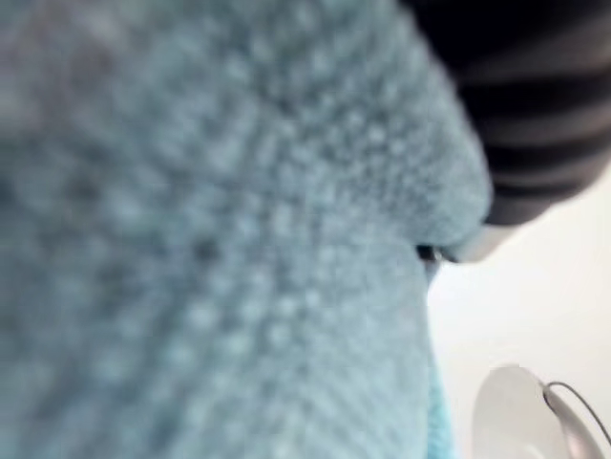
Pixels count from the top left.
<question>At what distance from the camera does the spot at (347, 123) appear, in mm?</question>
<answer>Somewhere near 41 millimetres.</answer>
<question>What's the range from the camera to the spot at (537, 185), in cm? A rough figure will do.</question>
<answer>Looks like 6 centimetres.</answer>
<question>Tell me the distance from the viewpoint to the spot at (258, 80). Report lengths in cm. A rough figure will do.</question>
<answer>Around 4 centimetres.</answer>
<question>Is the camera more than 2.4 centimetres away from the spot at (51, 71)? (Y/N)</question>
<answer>Y</answer>
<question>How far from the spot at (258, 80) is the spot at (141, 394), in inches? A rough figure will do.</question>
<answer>roughly 3 inches</answer>
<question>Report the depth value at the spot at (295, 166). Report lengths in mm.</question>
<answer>Close to 42 millimetres.</answer>
